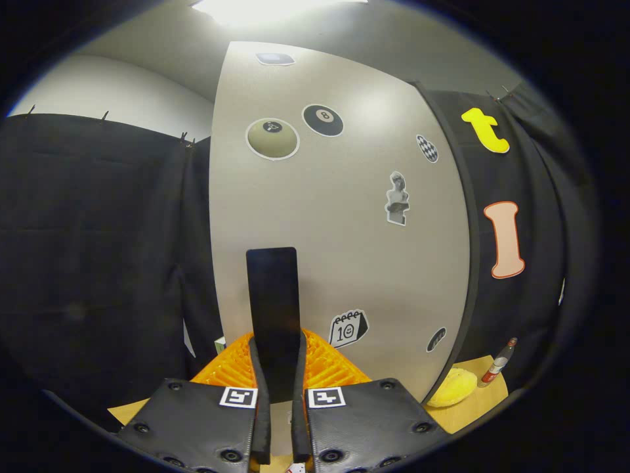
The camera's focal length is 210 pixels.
<question>how much behind the spot at (140, 264) is the spot at (165, 201)
Roughly is fine.</question>
<answer>17 cm.</answer>
<question>What distance is the flat black upright handle at pixel (272, 289) from the camera at? Roughly is fine.</question>
<answer>12 cm.</answer>
<question>How much distance separates the camera from the spot at (191, 221)? Roughly is fine.</question>
<answer>90 cm.</answer>
<question>Assess if the spot at (139, 311) is at a larger distance from the camera than the spot at (203, 192).</question>
<answer>No.</answer>
